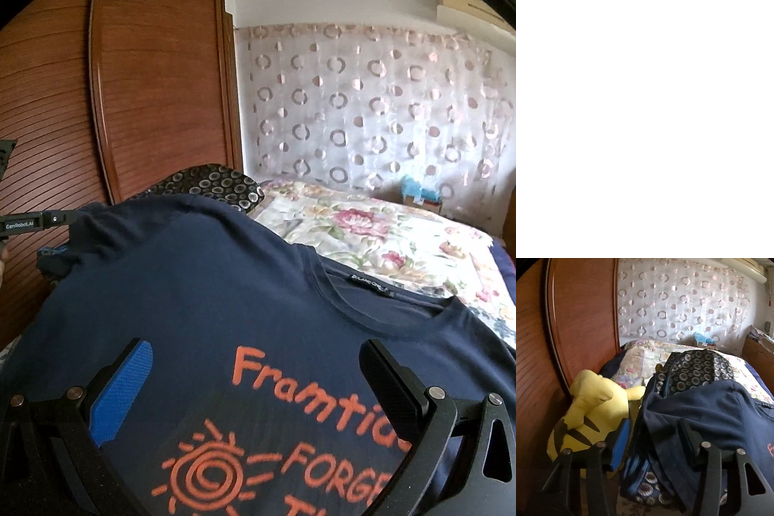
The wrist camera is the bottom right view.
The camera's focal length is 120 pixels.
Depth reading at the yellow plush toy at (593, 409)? The distance between the lens and the yellow plush toy at (593, 409) is 13.4 in.
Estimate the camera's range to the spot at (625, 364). The depth at the spot at (625, 364) is 31.0 in.
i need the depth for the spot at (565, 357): Measured from the camera, the spot at (565, 357) is 18.1 in away.
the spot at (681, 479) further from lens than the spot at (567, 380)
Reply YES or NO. NO
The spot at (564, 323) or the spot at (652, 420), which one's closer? Of the two, the spot at (652, 420) and the spot at (564, 323), the one nearest the camera is the spot at (652, 420).
